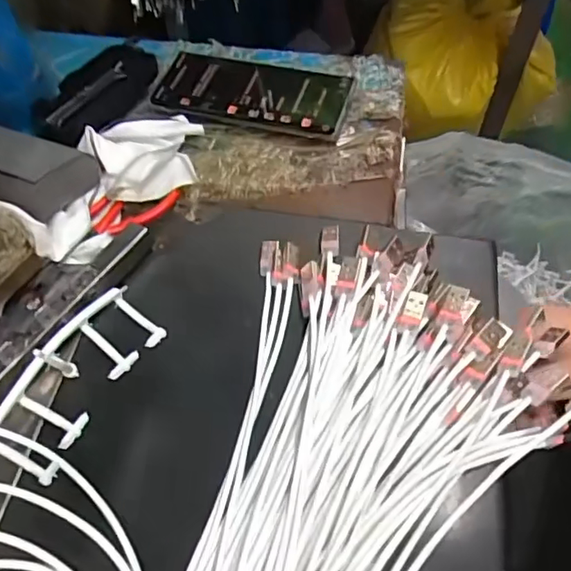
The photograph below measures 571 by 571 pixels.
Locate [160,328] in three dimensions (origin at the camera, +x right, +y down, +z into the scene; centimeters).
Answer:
(-7.9, 2.7, 34.8)

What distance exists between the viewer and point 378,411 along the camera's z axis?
30.8 cm

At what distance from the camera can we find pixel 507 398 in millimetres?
314

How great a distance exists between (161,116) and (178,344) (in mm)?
209

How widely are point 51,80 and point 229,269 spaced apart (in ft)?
0.739

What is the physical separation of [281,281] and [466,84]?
81.3cm

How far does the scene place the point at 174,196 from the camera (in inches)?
15.80

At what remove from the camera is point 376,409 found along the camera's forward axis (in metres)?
0.308

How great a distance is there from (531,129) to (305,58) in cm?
137.9

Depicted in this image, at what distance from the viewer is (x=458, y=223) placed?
93.2 centimetres

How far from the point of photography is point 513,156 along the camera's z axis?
2.356ft

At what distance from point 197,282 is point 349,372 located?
0.120 metres

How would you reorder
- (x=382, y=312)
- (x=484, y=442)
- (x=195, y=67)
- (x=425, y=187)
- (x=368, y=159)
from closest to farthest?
(x=484, y=442)
(x=382, y=312)
(x=368, y=159)
(x=195, y=67)
(x=425, y=187)

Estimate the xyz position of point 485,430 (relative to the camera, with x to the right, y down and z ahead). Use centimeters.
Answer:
(11.0, 7.9, 30.7)

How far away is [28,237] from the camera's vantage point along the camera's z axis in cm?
35.1

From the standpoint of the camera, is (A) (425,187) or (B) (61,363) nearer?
(B) (61,363)

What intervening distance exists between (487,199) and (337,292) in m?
0.569

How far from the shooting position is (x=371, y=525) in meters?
0.282

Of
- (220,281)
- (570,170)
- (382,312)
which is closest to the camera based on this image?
(382,312)

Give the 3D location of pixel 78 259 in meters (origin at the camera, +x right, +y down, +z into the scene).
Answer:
(-0.142, -0.018, 0.377)

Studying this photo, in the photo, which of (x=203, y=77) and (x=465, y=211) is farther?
(x=465, y=211)

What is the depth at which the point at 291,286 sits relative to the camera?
0.359m

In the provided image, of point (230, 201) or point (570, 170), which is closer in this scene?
point (230, 201)
